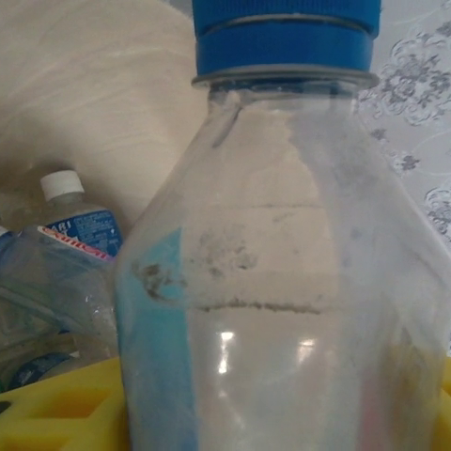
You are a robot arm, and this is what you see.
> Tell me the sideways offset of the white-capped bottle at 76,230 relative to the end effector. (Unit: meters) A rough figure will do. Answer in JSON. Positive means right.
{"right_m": -0.16}
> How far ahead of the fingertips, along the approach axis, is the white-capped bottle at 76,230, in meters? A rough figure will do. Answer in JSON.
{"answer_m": 0.19}
